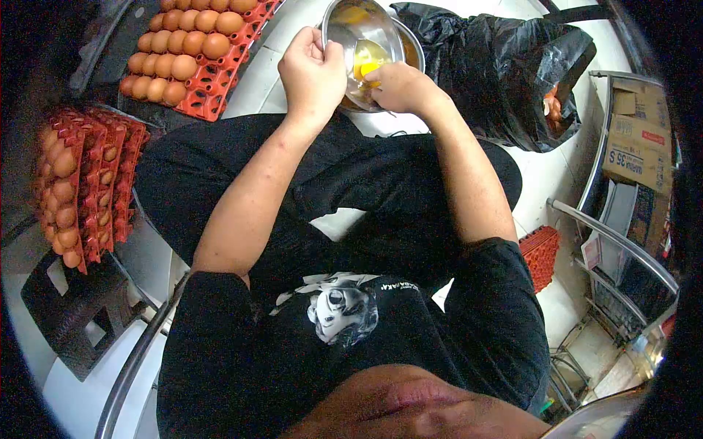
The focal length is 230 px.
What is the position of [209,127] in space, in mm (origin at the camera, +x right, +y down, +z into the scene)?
(-215, -151, 295)

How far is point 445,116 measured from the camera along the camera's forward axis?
0.875ft

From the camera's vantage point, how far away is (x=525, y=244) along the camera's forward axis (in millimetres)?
639

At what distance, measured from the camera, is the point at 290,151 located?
0.836ft

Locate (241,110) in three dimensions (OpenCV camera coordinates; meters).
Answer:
(-0.245, -0.267, 0.460)

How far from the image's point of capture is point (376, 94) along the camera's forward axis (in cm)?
33.0

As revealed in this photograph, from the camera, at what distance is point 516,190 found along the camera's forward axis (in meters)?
0.356

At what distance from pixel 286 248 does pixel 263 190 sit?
9.77 inches

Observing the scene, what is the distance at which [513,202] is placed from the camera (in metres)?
0.358

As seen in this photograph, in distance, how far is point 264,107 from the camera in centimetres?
48.2

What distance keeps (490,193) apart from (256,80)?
544 millimetres

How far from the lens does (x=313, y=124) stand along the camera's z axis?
0.247 meters

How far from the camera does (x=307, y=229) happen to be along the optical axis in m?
0.516

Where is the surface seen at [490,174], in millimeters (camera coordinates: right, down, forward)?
(224, -71, 285)
